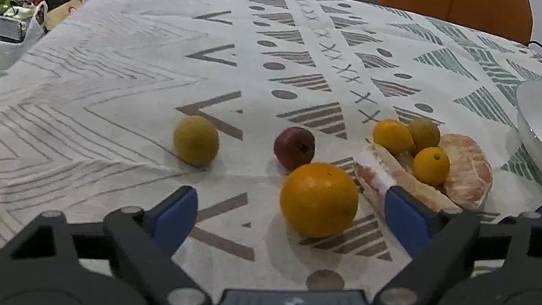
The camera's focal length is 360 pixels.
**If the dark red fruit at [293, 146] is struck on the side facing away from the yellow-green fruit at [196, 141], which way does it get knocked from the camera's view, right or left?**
left

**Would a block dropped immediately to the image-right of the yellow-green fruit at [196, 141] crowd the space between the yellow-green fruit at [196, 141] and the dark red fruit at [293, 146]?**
yes

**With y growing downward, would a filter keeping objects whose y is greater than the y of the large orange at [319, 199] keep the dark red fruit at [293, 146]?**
no

